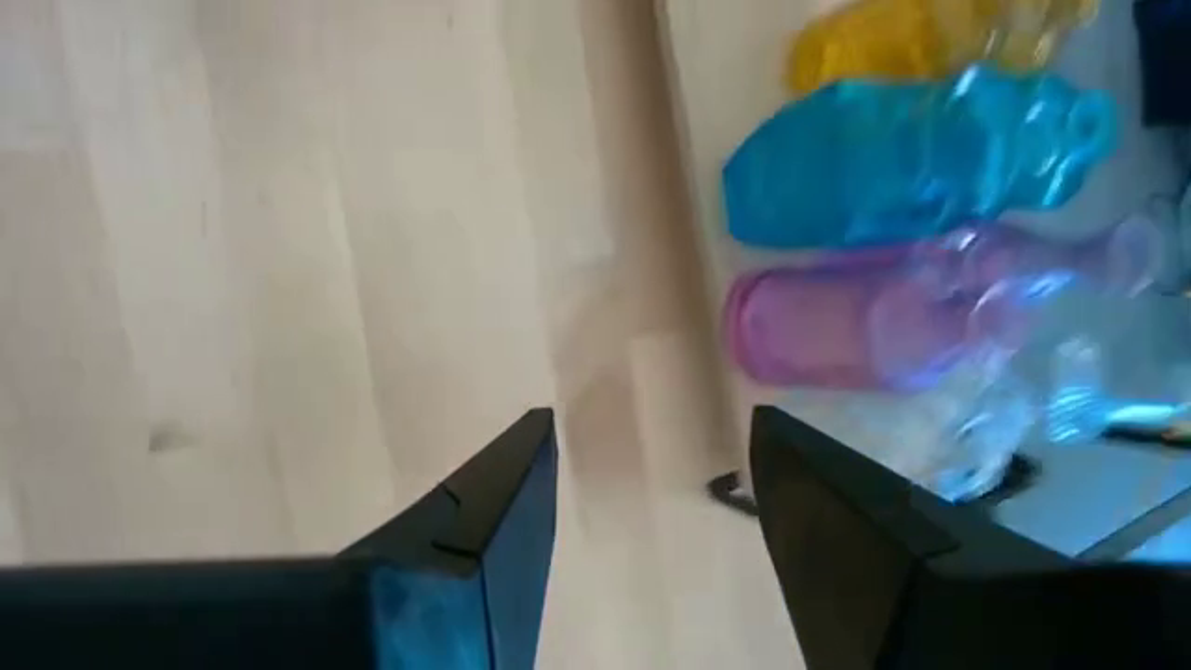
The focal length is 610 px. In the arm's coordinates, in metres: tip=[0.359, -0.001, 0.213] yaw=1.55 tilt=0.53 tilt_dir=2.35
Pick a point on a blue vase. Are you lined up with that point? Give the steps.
Blue vase: pixel (883, 164)
Going straight down, the gripper lands at: (453, 378)
Offset right in the image ≈ 0.146 m
Offset up in the image ≈ 0.090 m
Image right, in the arm's axes = (cos(yaw), sin(yaw)) = (cos(1.55), sin(1.55)) = (0.021, 1.000)
Image up, in the arm's axes = (-sin(yaw), cos(yaw)) = (-1.000, 0.021)
Move = offset right * image right + offset up * image up = 0.146 * (0.021, 1.000) + 0.090 * (-1.000, 0.021) = (-0.087, 0.148) m
Target = tip + move = (0.359, -0.001) + (-0.087, 0.148) = (0.272, 0.147) m
Distance to move = sqrt((-0.087)^2 + 0.148^2) = 0.172 m
Lined up (within 0.02 m)? 0.172 >= 0.02, so no
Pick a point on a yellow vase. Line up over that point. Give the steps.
Yellow vase: pixel (883, 38)
Going straight down, the gripper lands at: (453, 378)
Offset right in the image ≈ 0.215 m
Offset up in the image ≈ 0.184 m
Image right, in the arm's axes = (cos(yaw), sin(yaw)) = (cos(1.55), sin(1.55)) = (0.021, 1.000)
Image up, in the arm's axes = (-sin(yaw), cos(yaw)) = (-1.000, 0.021)
Move = offset right * image right + offset up * image up = 0.215 * (0.021, 1.000) + 0.184 * (-1.000, 0.021) = (-0.179, 0.219) m
Target = tip + move = (0.359, -0.001) + (-0.179, 0.219) = (0.180, 0.218) m
Distance to move = sqrt((-0.179)^2 + 0.219^2) = 0.283 m
Lined up to begin with (within 0.02 m)? 0.283 >= 0.02, so no
